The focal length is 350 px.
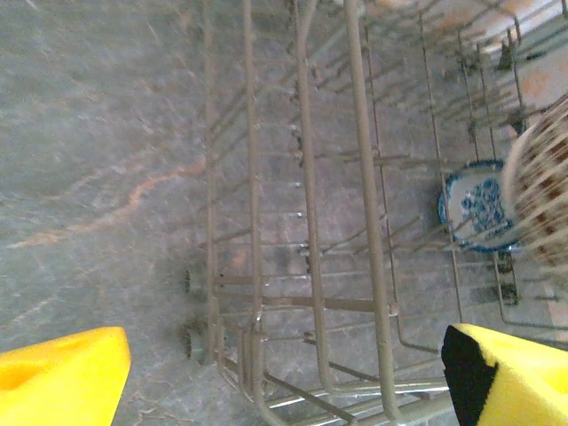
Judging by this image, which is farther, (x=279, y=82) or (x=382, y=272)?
(x=279, y=82)

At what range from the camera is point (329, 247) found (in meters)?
0.401

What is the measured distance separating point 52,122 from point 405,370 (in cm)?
44.9

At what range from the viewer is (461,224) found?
48.0 cm

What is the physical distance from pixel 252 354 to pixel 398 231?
322mm

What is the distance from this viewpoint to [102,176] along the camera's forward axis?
0.303 meters

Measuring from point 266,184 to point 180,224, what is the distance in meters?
0.103

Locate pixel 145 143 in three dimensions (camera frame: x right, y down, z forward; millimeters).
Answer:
(-126, -66, 326)

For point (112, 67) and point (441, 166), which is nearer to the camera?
point (112, 67)

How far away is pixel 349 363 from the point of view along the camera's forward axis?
38.6 centimetres

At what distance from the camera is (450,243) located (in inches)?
19.01

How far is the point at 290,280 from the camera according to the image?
0.371 meters

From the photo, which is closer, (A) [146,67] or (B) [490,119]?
(A) [146,67]

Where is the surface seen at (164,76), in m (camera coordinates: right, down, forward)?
(-0.115, -0.137, 0.347)

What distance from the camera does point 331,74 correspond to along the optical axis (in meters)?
0.457

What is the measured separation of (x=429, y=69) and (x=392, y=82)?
0.323 ft

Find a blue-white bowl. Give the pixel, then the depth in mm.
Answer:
(475, 204), 476 mm

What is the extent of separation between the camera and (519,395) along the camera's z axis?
64 millimetres
